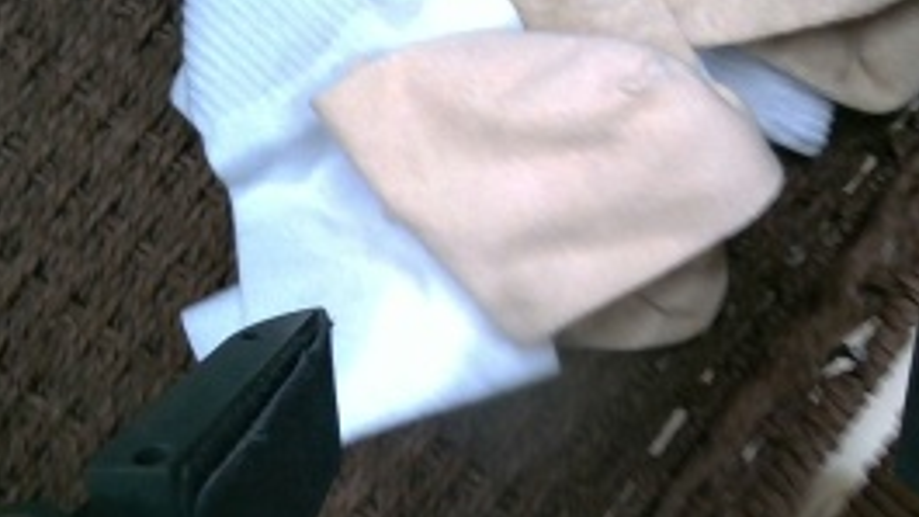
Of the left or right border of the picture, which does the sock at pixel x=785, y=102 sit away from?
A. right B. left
B. left
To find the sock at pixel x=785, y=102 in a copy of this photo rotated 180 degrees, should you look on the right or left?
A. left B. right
A. left
